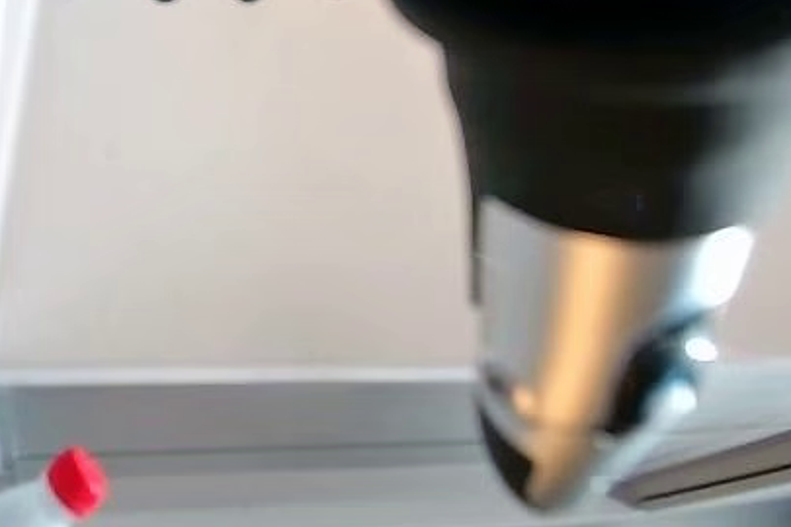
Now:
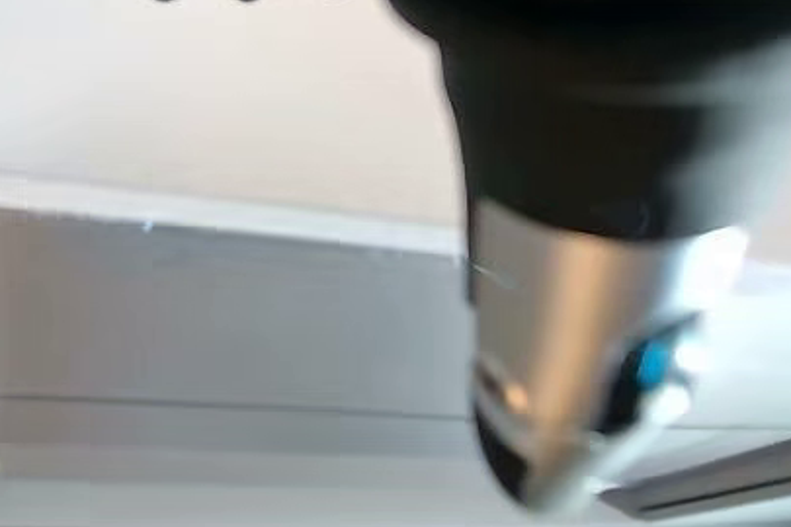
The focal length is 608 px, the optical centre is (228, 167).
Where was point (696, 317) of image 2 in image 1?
on the gripper
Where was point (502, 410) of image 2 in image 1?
on the gripper
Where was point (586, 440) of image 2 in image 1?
on the gripper
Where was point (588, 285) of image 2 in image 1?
on the gripper
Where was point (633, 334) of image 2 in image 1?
on the gripper
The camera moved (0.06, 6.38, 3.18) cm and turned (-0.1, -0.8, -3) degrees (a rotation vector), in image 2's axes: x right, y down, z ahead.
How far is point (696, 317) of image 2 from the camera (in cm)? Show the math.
Match in image 1: it moves with the camera, so can't triangulate
Estimated depth ≈ 7.5 cm
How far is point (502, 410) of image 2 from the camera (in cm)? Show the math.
Match in image 1: it moves with the camera, so can't triangulate
Estimated depth ≈ 9.5 cm
